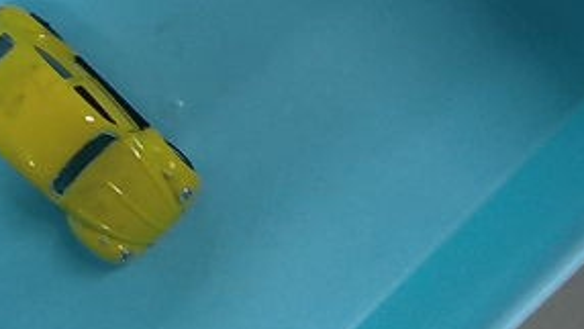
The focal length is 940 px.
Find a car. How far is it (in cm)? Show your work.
Location: (15, 80)
Edge pixels: (21, 175), (109, 87)
Span in the image = √((109 − 21)² + (175 − 87)²) = 124 px
Actual span ≈ 4.6 cm
Distance = focal length × actual span ÷ span in the image = 940 × 4.6 ÷ 124 = 34.9 cm
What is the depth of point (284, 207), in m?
0.367
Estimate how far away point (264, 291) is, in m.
0.368
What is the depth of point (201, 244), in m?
0.368
